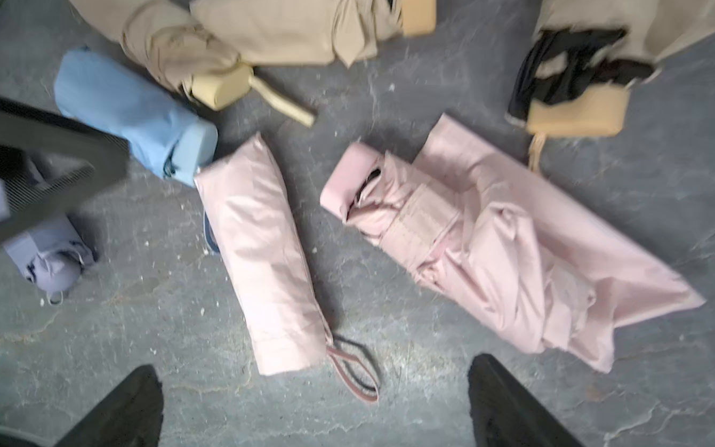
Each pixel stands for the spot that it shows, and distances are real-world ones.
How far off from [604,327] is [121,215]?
42.1 centimetres

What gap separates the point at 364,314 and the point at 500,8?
0.245 metres

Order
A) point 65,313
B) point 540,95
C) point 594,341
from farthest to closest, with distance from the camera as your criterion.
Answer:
1. point 65,313
2. point 594,341
3. point 540,95

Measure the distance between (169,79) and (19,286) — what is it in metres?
0.338

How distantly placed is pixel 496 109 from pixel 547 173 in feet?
0.183

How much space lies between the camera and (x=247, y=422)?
0.344 meters

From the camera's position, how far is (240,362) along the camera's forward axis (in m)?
0.340

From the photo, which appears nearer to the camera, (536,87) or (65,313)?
(536,87)

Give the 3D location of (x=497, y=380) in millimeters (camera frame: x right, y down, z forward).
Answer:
(31, 33, 91)

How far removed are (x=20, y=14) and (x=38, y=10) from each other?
0.100 feet

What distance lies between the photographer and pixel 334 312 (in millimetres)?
317

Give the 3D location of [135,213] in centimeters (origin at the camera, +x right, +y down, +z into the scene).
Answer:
(-23.4, -1.0, 34.8)

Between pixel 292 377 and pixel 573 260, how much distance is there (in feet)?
0.777

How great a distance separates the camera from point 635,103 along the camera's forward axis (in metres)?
0.263

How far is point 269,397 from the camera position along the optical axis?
0.337 meters

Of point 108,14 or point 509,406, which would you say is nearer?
point 509,406

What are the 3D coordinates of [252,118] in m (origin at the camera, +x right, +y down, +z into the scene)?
(-0.098, -0.091, 0.313)

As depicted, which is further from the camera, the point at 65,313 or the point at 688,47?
the point at 65,313

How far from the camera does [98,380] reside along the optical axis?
14.84 inches

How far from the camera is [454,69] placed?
0.279m

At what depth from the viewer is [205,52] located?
0.865 ft

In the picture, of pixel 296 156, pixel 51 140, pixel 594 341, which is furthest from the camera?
pixel 296 156

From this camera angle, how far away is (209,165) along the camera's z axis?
0.299 metres
